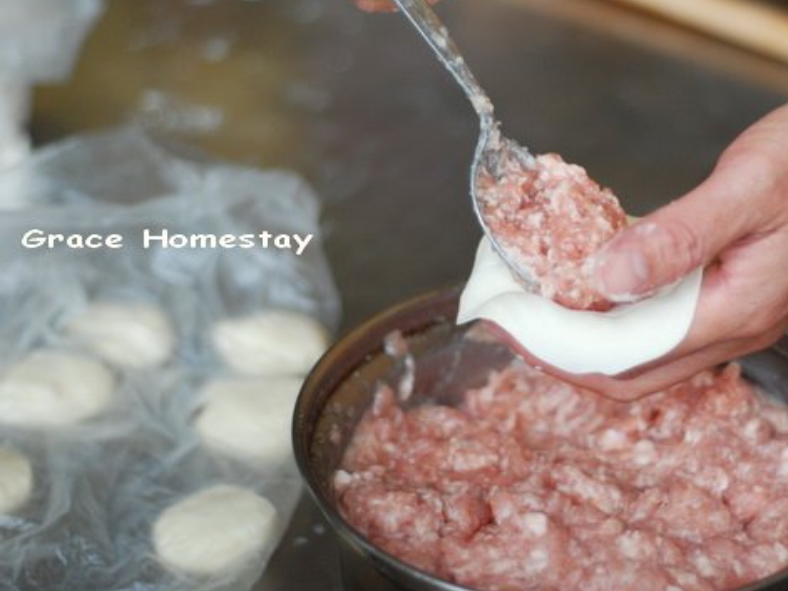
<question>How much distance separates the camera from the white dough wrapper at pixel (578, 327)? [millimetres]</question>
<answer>775</answer>
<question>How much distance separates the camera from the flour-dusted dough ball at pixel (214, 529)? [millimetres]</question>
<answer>860</answer>
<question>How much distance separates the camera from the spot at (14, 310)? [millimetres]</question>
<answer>981</answer>
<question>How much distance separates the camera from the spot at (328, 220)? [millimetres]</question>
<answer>1079</answer>
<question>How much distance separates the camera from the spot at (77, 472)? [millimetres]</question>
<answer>891</answer>
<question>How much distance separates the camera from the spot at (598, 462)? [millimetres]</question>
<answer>824</answer>
